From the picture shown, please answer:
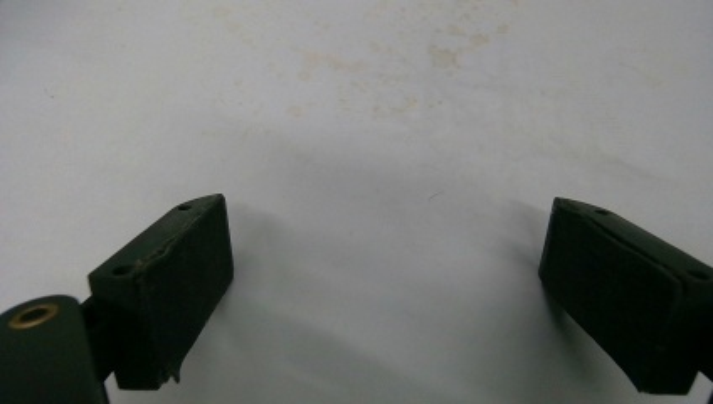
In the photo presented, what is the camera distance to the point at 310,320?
0.313 feet

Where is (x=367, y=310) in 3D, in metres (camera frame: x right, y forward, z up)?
(0.003, 0.097, -0.029)

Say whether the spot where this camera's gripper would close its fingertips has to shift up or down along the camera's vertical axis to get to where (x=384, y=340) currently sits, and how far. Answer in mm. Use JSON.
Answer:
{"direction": "down", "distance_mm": 29}

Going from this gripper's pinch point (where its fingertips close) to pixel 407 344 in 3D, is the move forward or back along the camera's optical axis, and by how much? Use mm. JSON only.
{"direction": "back", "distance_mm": 19}

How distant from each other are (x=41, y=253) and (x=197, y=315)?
6.4 centimetres

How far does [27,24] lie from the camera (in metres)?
0.141

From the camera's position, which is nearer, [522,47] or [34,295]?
[34,295]

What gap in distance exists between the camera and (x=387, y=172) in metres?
0.115

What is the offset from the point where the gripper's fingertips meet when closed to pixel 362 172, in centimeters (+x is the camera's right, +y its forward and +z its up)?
(-0.7, 0.3, 1.6)

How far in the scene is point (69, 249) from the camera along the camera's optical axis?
102 millimetres

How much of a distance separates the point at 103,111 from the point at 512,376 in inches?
5.86

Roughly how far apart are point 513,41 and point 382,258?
10.3 cm

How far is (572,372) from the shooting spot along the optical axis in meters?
0.091

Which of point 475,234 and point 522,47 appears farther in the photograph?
point 522,47

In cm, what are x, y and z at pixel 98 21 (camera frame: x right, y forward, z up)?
(-10.1, 14.3, 7.1)

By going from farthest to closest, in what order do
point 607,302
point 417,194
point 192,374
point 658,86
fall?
1. point 658,86
2. point 417,194
3. point 192,374
4. point 607,302

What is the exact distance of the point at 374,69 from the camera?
134 mm

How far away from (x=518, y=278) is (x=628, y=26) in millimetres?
123

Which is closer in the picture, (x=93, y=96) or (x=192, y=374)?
(x=192, y=374)

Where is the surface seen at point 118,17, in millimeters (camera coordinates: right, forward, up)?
(-94, 144, 73)

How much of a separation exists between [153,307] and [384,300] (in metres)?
0.057

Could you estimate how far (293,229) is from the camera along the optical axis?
0.349 ft

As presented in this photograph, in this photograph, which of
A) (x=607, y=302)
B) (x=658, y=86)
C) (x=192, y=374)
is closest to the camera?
(x=607, y=302)

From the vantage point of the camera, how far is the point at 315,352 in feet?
0.302

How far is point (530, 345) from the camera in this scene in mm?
94

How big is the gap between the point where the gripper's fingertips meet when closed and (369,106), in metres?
0.042

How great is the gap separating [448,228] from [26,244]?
4.75 inches
